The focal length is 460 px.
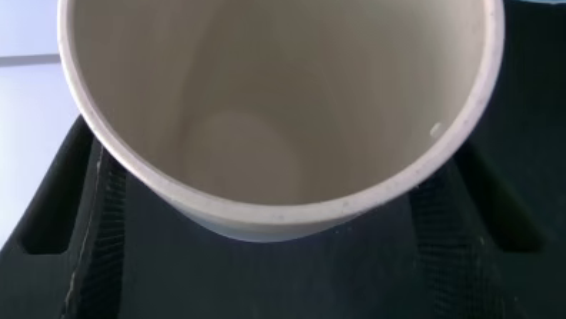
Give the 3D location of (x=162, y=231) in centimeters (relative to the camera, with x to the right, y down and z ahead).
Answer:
(-12.1, 7.1, 45.1)

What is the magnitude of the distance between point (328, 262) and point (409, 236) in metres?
0.067

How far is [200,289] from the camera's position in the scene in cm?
43.0

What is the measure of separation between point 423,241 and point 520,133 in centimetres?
14.6

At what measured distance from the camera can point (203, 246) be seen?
412 millimetres

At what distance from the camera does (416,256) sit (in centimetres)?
28.1

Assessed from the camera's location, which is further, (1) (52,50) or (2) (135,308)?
(2) (135,308)

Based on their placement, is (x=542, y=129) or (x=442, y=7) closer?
(x=442, y=7)

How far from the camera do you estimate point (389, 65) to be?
4.84 inches

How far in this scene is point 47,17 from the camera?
0.317 m

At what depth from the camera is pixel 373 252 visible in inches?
11.78

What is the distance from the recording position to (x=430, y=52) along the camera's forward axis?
10.6cm

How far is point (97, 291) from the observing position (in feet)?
0.274

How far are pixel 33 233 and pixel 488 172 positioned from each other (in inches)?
3.67

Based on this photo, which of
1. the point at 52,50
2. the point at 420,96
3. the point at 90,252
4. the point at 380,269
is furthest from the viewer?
the point at 52,50

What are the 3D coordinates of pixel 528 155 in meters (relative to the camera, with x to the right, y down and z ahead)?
(0.112, -0.002, 0.230)

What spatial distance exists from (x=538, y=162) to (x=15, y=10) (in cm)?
32.8
